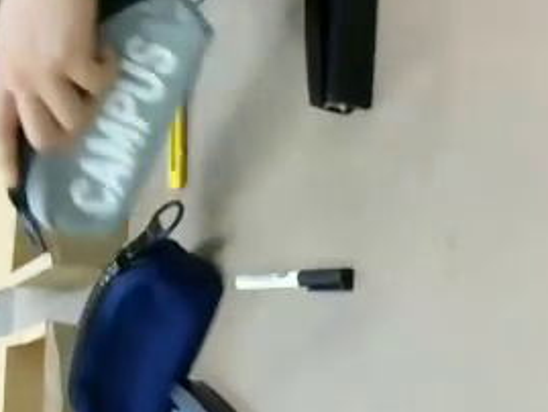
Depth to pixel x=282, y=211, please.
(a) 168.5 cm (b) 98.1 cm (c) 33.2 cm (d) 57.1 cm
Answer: d
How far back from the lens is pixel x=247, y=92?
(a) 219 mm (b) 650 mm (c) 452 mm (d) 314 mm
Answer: b
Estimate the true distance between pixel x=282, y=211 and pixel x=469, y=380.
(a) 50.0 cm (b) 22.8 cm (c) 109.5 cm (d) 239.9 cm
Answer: b
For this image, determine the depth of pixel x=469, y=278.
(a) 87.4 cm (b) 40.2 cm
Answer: b
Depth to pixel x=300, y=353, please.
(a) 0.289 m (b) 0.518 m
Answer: b
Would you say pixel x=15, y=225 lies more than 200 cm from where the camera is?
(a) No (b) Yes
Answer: a
